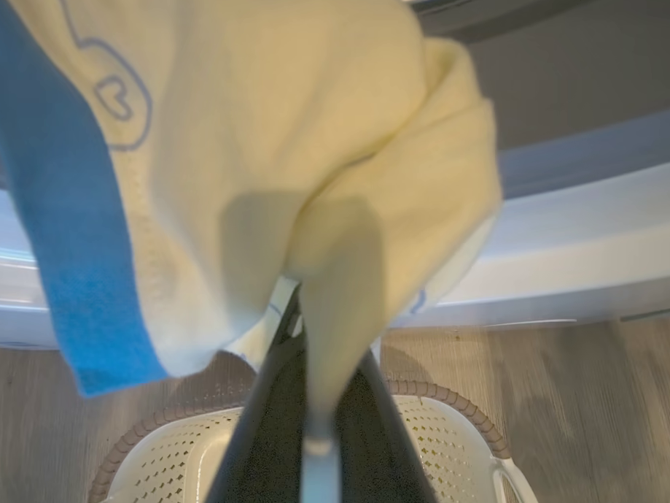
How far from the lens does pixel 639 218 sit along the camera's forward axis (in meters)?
0.131

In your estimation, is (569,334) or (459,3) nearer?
(459,3)

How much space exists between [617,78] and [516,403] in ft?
1.363

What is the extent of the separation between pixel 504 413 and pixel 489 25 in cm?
41.7

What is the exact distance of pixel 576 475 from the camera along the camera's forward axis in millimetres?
398

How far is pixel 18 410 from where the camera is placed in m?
0.374

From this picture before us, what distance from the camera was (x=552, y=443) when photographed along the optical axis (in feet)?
1.330

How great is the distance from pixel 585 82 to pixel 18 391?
55.2 centimetres

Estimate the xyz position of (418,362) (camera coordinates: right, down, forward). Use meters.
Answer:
(0.095, 0.128, 0.420)

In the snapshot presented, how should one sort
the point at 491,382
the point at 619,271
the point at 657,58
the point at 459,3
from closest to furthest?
1. the point at 657,58
2. the point at 459,3
3. the point at 619,271
4. the point at 491,382

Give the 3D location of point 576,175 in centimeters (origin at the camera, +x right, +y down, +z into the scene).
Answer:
(6.9, -2.2, 10.3)

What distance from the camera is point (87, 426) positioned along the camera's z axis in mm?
374

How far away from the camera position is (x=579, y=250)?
0.155 metres

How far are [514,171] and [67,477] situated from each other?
0.496 m

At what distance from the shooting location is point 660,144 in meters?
0.089

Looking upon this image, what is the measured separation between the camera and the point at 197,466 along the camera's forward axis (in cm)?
36.7

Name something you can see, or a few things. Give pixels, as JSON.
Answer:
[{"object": "clothes", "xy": [262, 132]}]

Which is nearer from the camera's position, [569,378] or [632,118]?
[632,118]
